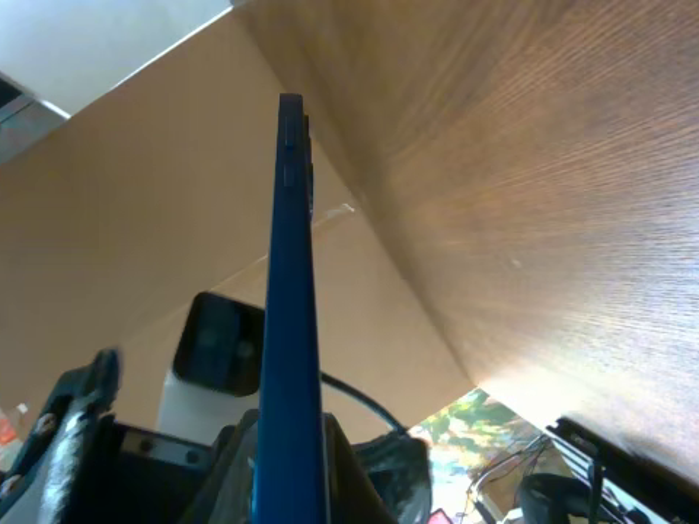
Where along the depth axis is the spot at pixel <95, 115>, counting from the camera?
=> ~81.4 centimetres.
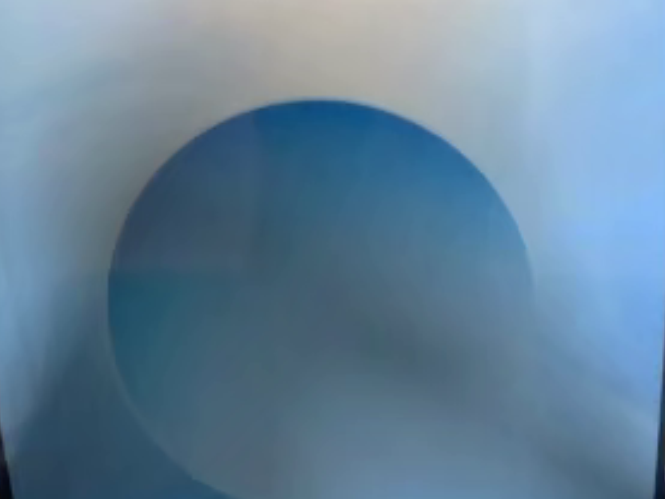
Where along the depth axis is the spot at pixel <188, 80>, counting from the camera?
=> ~7.6 centimetres.
